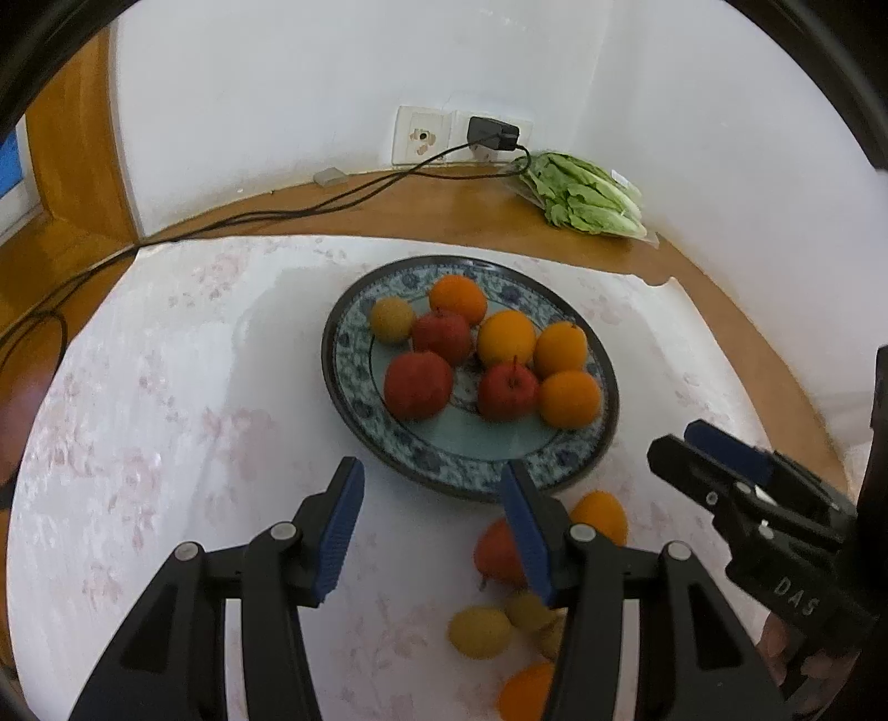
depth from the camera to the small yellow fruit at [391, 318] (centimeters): 17.7
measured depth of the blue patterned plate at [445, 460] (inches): 6.1
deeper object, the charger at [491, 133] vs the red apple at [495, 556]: charger
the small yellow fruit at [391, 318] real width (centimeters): 2.3
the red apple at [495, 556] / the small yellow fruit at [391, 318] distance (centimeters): 12.5
